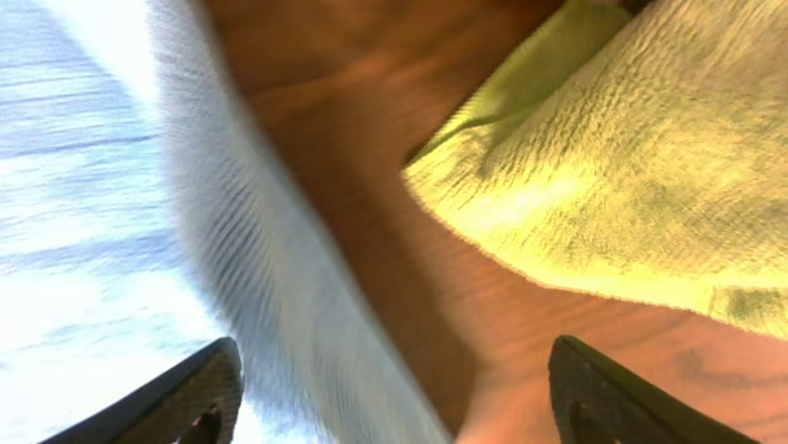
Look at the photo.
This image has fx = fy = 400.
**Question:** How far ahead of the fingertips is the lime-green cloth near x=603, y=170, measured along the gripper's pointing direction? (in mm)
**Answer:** 80 mm.

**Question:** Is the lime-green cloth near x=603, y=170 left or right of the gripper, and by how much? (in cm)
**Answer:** Right 8.4 cm.

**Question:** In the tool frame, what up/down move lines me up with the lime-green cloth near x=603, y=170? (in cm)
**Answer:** Up 2.4 cm.

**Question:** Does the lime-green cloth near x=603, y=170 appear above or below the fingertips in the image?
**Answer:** Above.

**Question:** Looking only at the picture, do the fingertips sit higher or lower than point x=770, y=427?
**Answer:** Higher.

